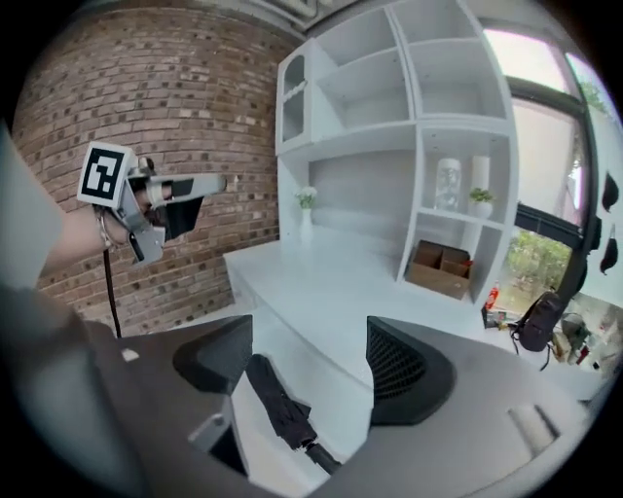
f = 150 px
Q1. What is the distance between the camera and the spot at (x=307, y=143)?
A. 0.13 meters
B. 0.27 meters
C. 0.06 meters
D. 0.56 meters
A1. D.

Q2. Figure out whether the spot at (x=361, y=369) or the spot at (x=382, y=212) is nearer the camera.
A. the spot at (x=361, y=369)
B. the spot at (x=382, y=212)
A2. A.

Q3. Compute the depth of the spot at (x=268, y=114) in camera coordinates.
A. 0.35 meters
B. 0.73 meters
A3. B.

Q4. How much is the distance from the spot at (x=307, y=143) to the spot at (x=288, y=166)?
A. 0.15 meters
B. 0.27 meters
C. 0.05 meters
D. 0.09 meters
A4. B.

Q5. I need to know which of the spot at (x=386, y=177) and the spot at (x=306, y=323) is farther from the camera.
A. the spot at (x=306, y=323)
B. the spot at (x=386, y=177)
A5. B.

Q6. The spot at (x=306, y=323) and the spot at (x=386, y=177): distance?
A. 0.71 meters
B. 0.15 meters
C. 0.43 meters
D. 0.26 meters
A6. A.

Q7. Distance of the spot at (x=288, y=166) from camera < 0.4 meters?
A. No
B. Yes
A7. A.

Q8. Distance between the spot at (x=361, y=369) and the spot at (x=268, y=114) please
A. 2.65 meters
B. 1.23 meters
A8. B.

